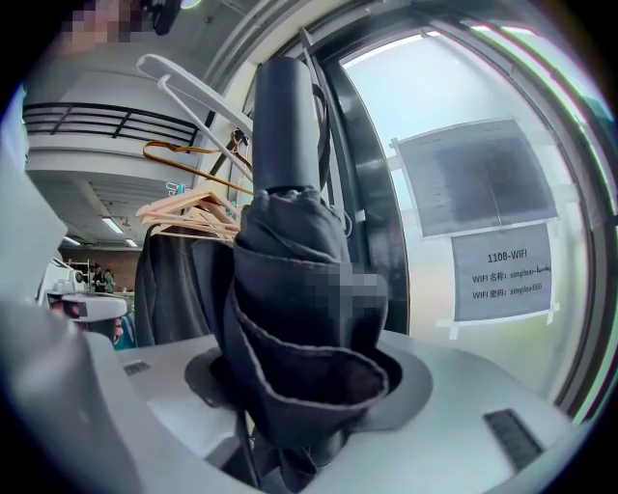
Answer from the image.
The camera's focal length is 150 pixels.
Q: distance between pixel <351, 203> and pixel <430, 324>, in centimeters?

38.4 centimeters

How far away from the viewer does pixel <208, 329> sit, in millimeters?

584 millimeters

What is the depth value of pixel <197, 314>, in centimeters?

53.5 centimeters

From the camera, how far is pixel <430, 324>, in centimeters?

28.6 centimeters

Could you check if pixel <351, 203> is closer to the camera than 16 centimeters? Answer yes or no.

No

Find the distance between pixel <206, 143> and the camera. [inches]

36.2 inches

